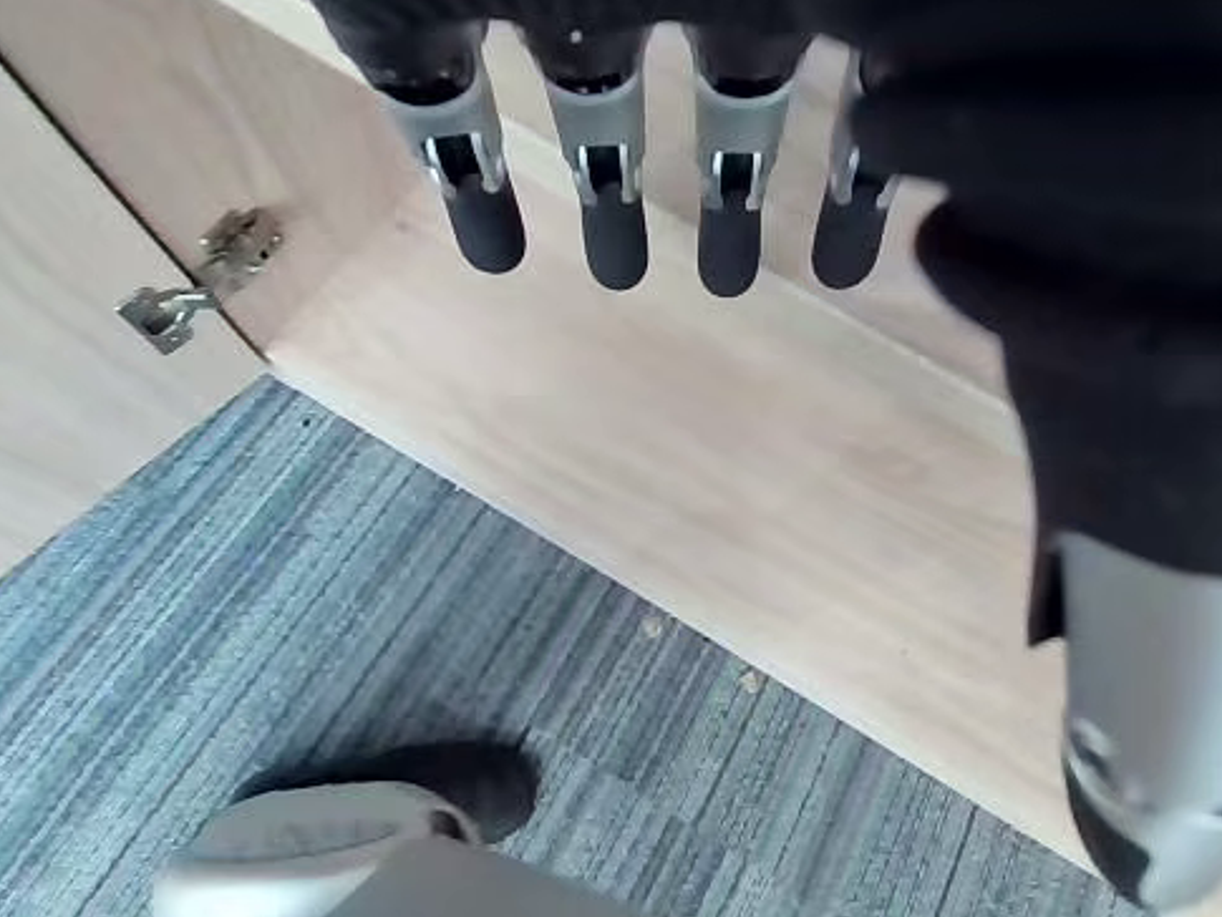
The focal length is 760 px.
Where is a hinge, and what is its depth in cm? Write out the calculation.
Pixel: (238, 245)
Edges: (140, 334), (274, 219)
Size in pixels = sqrt((274 - 140)**2 + (334 - 219)**2) = 177 px
Real size ~ 10.1 cm
Distance from the camera = focal length * real size / size in pixels = 760 * 10.1 / 177 = 43.4 cm
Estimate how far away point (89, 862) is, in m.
0.493
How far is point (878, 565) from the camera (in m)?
0.570
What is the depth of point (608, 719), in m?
0.565
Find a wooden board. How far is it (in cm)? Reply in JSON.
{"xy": [18, 396], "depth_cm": 40.9}
